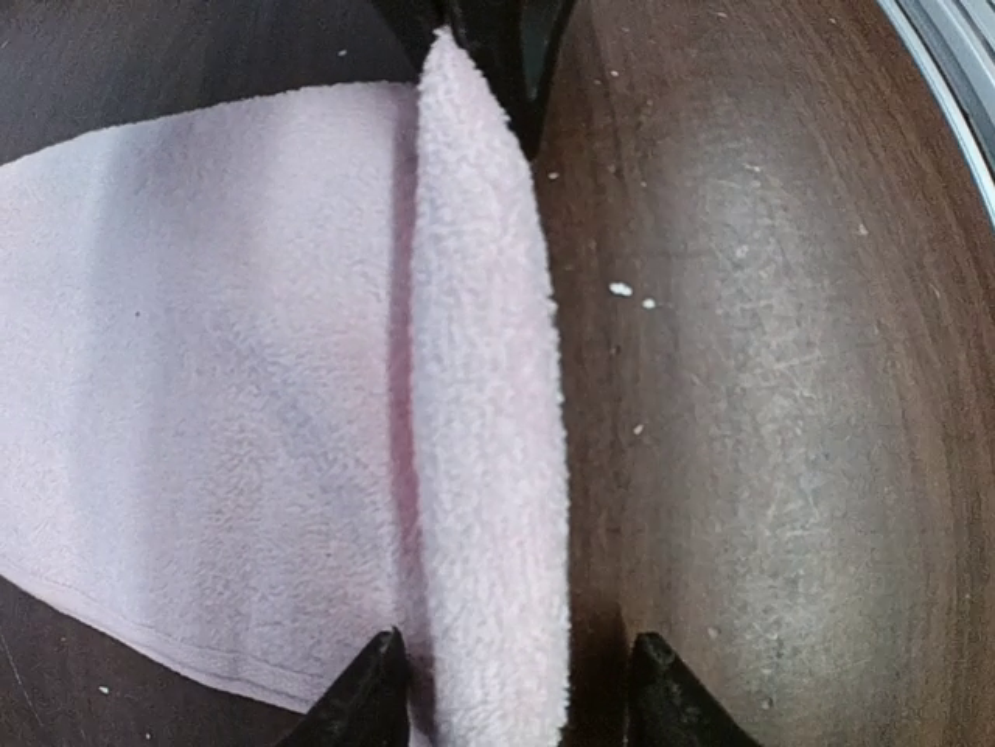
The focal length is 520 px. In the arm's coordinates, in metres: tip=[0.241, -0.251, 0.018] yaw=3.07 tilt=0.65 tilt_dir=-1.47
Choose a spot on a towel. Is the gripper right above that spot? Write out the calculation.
Towel: pixel (282, 427)
Going straight down, the gripper lands at: (516, 660)
Gap right in the image ~ -0.058 m
Gap up in the image ~ 0.048 m
Image right, in the arm's axes = (cos(yaw), sin(yaw)) = (cos(3.07), sin(3.07)) = (-0.997, 0.072)
Image up, in the arm's axes = (-sin(yaw), cos(yaw)) = (-0.072, -0.997)
Move = gap right * image right + gap up * image up = -0.058 * (-0.997, 0.072) + 0.048 * (-0.072, -0.997) = (0.054, -0.052) m
Goal = tip + move = (0.241, -0.251) + (0.054, -0.052) = (0.295, -0.303) m
Distance to move = sqrt(0.054**2 + (-0.052)**2) = 0.075 m
Lined up (within 0.02 m)? 0.075 >= 0.02, so no
